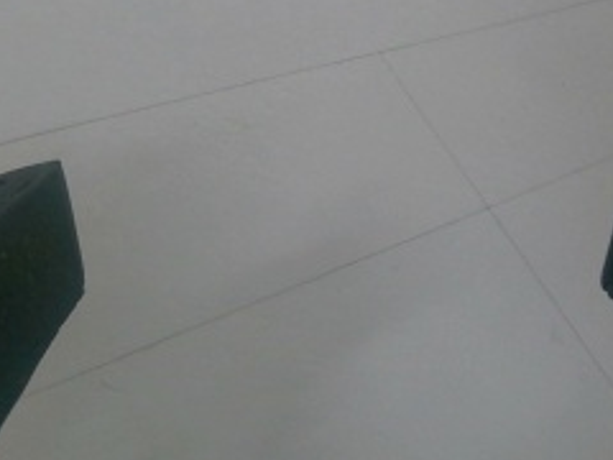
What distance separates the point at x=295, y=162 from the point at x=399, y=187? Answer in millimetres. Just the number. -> 44
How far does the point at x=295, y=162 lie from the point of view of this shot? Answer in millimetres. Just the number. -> 225
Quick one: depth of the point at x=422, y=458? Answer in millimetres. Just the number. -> 178
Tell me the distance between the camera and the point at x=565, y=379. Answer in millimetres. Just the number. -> 201
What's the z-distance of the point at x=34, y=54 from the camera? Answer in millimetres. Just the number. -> 227
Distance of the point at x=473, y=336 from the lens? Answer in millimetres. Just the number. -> 203
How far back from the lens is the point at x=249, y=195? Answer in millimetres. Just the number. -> 213
